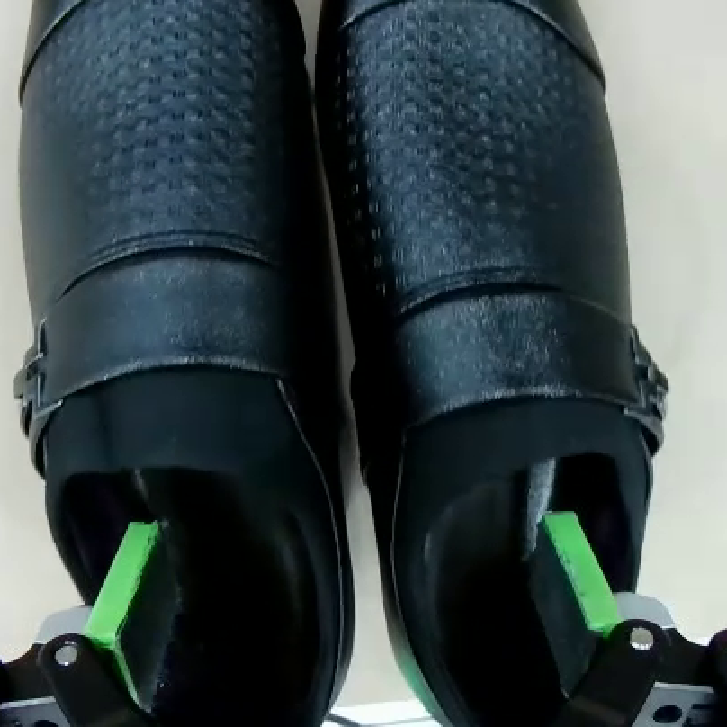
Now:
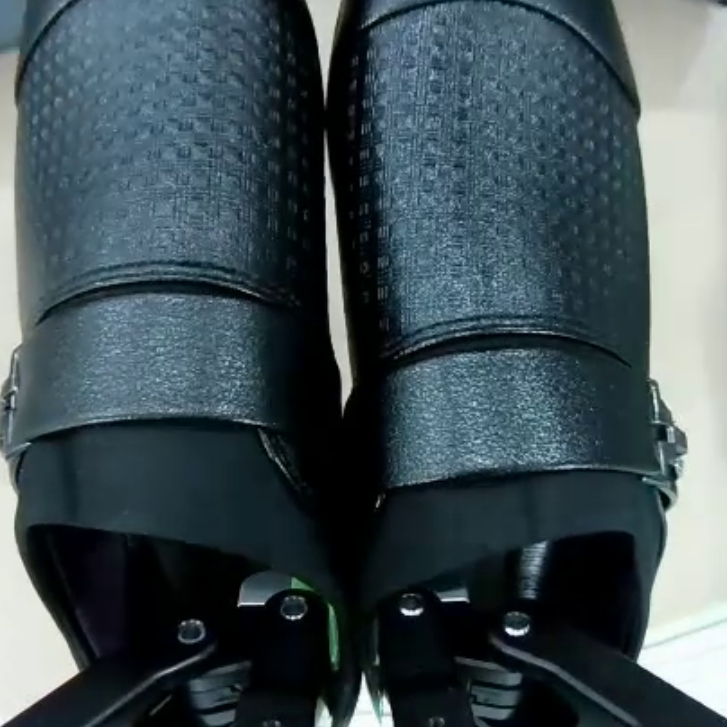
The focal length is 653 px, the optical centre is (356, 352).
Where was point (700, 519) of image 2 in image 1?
out of view
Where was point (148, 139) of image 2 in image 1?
moved
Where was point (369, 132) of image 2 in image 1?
moved
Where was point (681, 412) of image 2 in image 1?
out of view
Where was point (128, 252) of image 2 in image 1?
moved
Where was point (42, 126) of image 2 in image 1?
moved
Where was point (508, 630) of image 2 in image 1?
on the gripper
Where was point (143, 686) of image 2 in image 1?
on the gripper
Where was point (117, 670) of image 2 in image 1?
on the gripper
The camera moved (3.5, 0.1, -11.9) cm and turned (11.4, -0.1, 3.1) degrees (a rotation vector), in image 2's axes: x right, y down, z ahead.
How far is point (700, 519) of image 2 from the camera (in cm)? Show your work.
Same point in image 1: out of view, so can't triangulate
Depth ≈ 35.4 cm
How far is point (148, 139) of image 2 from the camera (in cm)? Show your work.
Same point in image 1: it moved, so can't triangulate
Depth ≈ 11.0 cm
